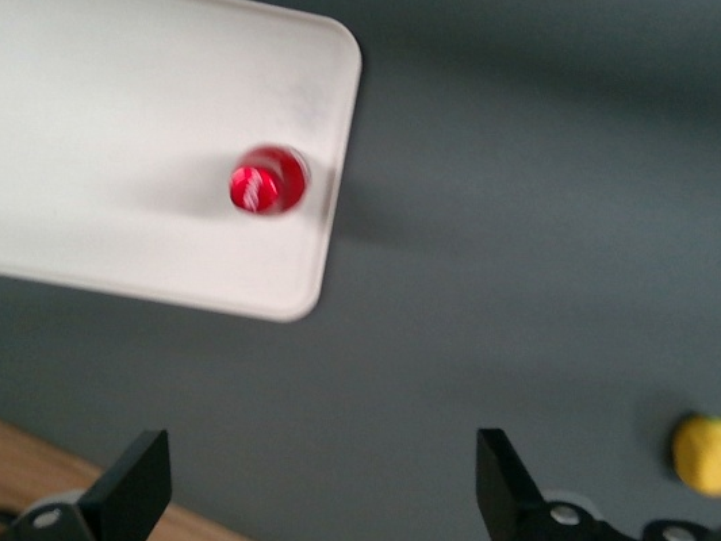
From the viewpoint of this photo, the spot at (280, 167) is 0.31m away.
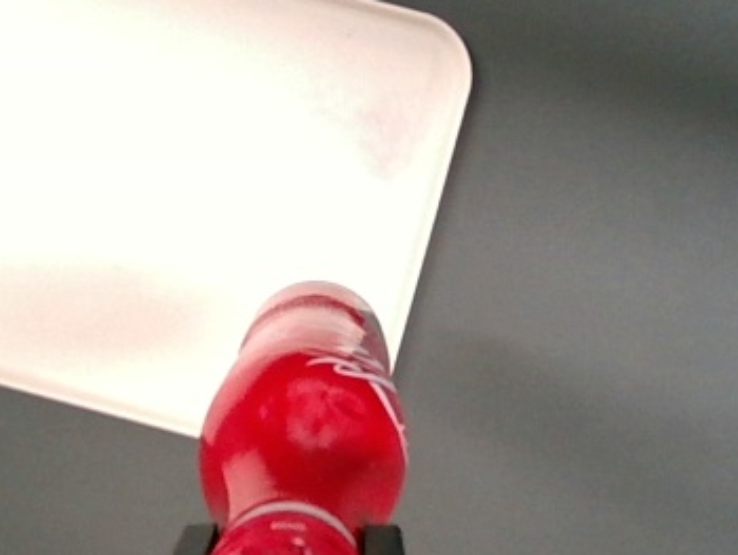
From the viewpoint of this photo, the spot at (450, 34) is 0.45m away.
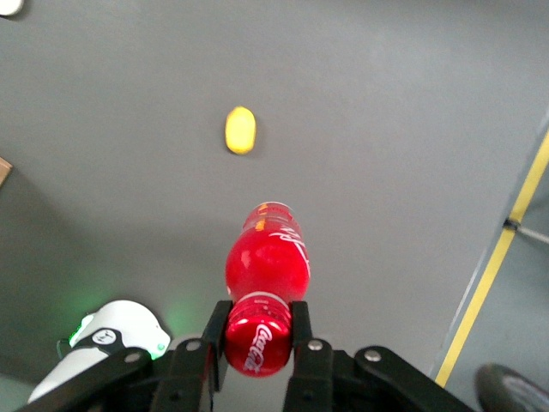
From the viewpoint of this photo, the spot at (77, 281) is 0.69m away.
